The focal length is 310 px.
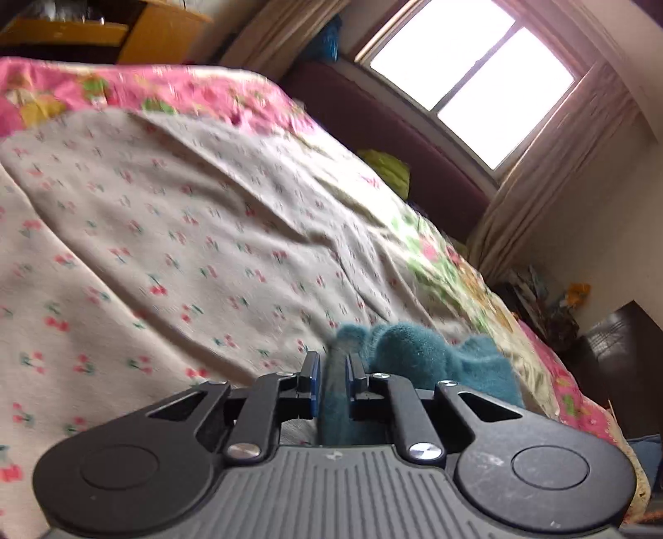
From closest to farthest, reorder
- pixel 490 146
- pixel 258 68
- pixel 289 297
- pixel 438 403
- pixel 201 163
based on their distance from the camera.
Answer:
pixel 438 403 → pixel 289 297 → pixel 201 163 → pixel 258 68 → pixel 490 146

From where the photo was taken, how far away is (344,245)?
1.257ft

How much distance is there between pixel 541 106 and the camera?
5.440 ft

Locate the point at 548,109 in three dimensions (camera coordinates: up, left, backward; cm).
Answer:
(138.1, -165.8, -164.9)

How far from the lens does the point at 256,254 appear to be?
10.46 inches

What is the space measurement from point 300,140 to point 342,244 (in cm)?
46.8

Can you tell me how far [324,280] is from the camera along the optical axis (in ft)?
0.976

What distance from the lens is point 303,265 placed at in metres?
0.293

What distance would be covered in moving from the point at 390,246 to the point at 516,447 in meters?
0.507

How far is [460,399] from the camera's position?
81 mm

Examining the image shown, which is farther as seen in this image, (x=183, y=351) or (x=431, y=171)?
(x=431, y=171)

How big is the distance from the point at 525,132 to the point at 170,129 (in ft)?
8.086

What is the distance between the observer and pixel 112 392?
4.76 inches

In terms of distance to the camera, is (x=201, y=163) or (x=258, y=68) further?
(x=258, y=68)

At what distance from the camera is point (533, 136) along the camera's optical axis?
5.690 ft

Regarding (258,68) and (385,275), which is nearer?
(385,275)

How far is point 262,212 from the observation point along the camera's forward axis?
0.311 m

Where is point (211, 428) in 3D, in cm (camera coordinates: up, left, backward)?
(-3.7, 3.2, -7.2)

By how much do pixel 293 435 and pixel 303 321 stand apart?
99mm

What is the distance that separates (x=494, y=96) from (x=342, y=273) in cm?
230.4

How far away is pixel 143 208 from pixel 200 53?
2026 mm

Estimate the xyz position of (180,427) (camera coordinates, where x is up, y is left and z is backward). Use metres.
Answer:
(-0.034, 0.038, -0.064)

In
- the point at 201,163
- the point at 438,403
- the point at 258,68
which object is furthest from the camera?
the point at 258,68
